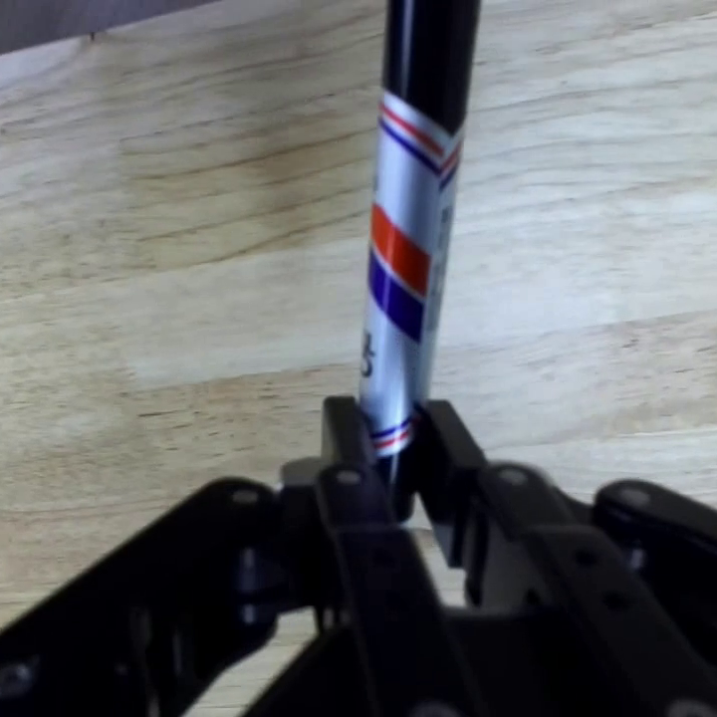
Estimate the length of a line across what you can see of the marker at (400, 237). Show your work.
True span ≈ 1.4 cm
Endpoints: (371, 234), (447, 244)
Span in pixels = √((447 - 371)² + (244 - 234)²) = 77 px
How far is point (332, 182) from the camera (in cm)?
26.2
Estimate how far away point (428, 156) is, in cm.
13.0
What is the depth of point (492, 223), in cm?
26.3
